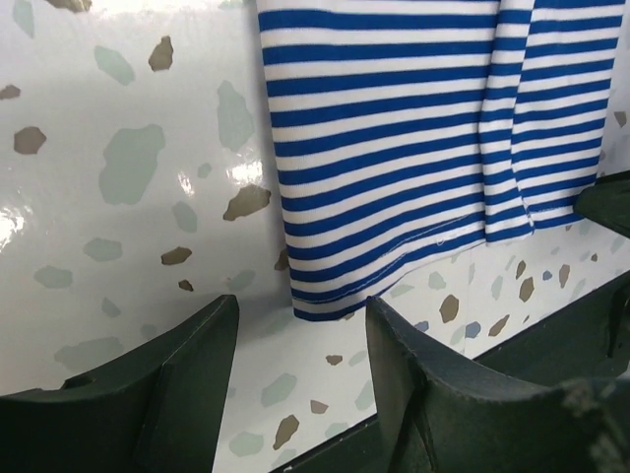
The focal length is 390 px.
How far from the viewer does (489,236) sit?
0.19 metres

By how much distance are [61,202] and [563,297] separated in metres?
0.31

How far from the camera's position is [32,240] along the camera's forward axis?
0.371 ft

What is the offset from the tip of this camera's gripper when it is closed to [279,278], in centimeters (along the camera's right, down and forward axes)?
(-0.9, -0.9, 1.0)

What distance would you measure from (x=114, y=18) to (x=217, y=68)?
1.17 inches

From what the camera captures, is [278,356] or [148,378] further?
[278,356]

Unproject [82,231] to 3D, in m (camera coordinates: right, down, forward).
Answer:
(-0.074, -0.003, 0.118)

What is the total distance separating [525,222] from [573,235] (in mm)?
100

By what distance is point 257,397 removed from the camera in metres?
0.17

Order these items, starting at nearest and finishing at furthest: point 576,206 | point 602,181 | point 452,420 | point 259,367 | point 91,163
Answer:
point 452,420 → point 91,163 → point 259,367 → point 576,206 → point 602,181

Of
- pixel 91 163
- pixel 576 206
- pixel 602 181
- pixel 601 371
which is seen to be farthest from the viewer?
pixel 601 371

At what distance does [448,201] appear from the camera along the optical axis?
179 mm

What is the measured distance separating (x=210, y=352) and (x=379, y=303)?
5.8 cm

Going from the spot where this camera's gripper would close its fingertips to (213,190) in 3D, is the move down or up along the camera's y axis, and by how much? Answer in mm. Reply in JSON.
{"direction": "up", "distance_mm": 41}

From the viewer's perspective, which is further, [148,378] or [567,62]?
[567,62]

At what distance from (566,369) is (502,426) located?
0.34 metres

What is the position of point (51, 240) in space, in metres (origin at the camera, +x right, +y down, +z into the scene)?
(-0.082, 0.000, 0.115)

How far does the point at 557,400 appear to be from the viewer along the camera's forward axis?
0.04 meters

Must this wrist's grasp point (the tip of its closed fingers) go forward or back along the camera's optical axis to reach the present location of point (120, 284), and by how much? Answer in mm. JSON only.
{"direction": "back", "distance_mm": 19}

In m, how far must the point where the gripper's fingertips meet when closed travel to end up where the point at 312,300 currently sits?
0.005

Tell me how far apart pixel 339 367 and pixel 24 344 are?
130 millimetres

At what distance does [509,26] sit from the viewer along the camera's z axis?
0.507ft

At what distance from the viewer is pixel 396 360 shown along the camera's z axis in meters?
0.09

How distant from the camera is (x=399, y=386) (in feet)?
0.29

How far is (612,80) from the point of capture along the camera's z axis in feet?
0.73

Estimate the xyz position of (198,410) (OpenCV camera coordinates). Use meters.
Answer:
(-0.032, 0.044, 0.099)

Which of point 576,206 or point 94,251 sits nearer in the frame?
point 94,251
